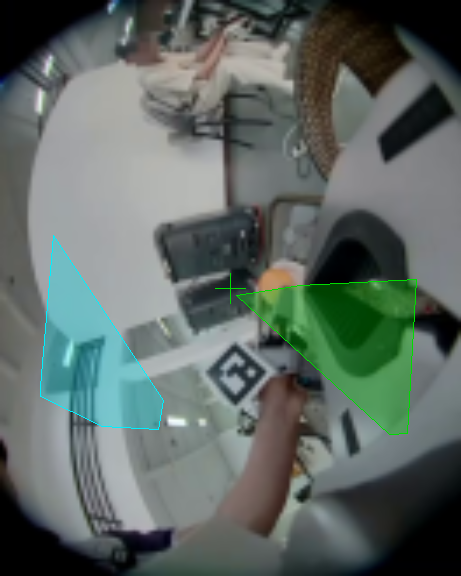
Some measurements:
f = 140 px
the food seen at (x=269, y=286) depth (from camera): 0.8 ft
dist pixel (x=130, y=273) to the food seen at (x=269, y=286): 6.8 ft
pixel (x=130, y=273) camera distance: 5.3 ft
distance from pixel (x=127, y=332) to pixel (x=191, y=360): 4.6 ft
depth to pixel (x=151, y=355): 10.0 ft
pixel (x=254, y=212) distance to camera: 4.0 ft
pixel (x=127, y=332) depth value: 6.7 ft
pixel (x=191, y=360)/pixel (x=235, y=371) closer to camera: Pixel (x=235, y=371)
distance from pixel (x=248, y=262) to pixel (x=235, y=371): 4.7 ft
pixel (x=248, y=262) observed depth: 4.9 ft
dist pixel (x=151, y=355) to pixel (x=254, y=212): 12.8 ft
